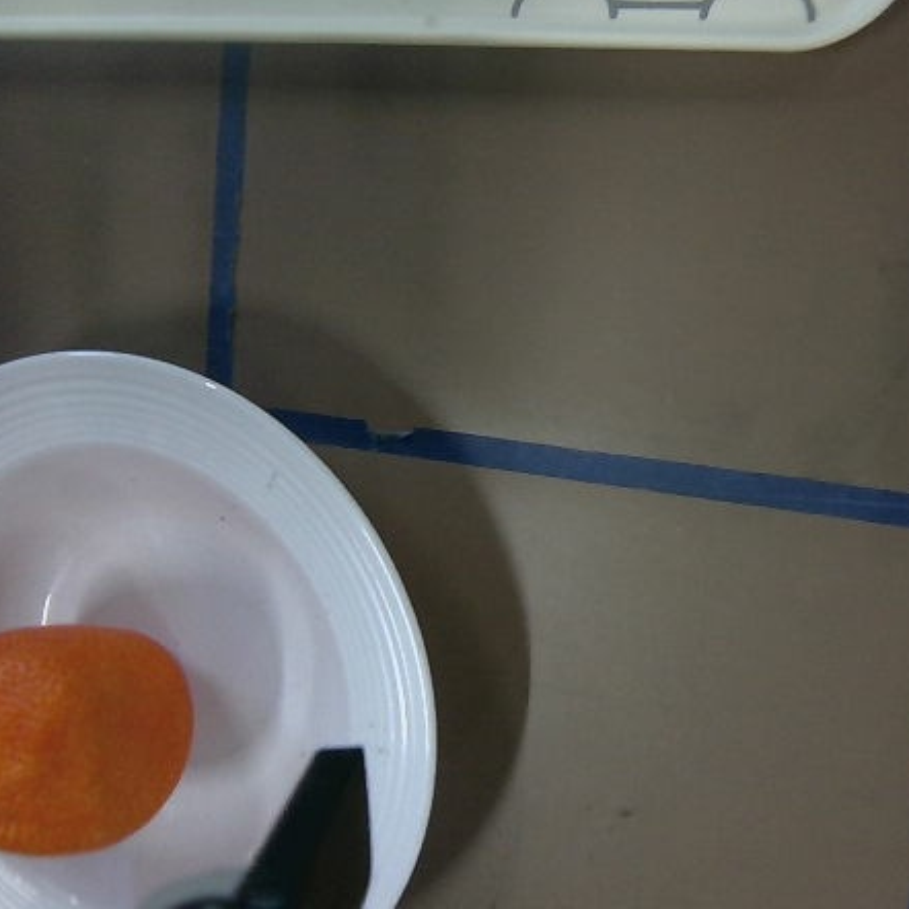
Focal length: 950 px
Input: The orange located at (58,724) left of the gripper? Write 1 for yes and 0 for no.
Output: 1
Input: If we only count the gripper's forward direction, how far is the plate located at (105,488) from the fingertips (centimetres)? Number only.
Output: 15
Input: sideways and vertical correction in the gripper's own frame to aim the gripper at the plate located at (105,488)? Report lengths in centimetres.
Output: left by 17; up by 2
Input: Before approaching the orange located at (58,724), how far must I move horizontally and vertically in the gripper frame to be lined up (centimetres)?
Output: left by 17; down by 4
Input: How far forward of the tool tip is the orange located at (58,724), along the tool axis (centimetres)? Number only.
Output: 12
